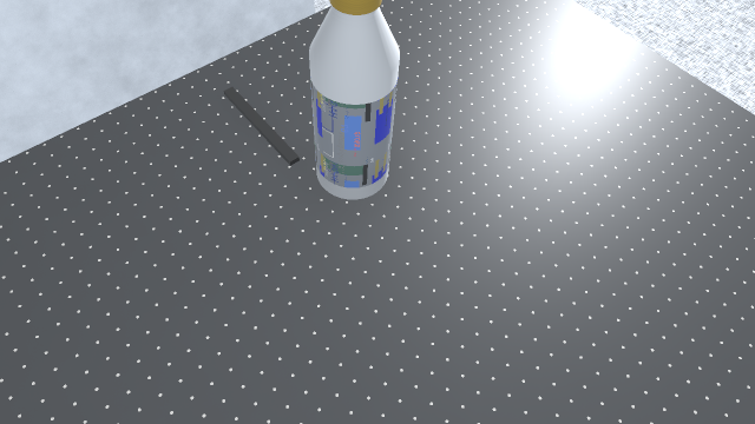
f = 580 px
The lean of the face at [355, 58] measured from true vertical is 24 deg.
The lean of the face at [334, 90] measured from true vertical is 0 deg.
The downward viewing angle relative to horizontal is 56 deg.
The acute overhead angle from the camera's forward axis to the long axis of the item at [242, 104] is 44 deg.
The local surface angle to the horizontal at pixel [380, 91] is 90 deg.
